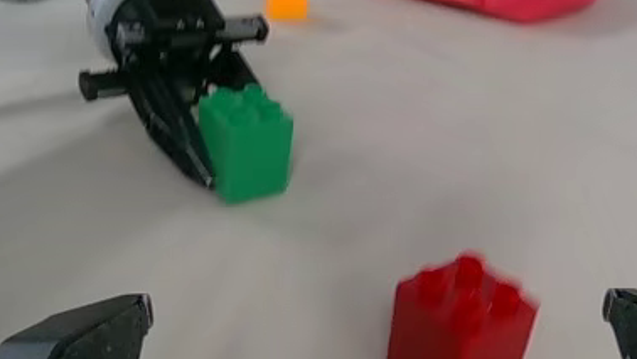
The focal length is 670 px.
Input: If the green cube near x=246, y=127 were pushed sideways until it fit snugly against the red cube near x=464, y=321, which way would it travel in the photo, right or left?
[1] left
[2] right
Output: 2
Input: A list of the two items meant to run from left to right was accidentally written right to left. Which item heads that mistaken list, the green cube near x=246, y=127 or the red cube near x=464, y=321?
[1] the green cube
[2] the red cube
Output: 2
Input: If the rule is 'grab the green cube near x=246, y=127 unless it is farther from the camera than the red cube near x=464, y=321', should the green cube near x=246, y=127 be grabbed?
[1] yes
[2] no
Output: 2
Input: Suppose you skip the green cube near x=246, y=127 except when it is nearer the camera than the red cube near x=464, y=321. Do you skip the green cube near x=246, y=127?
[1] no
[2] yes
Output: 2
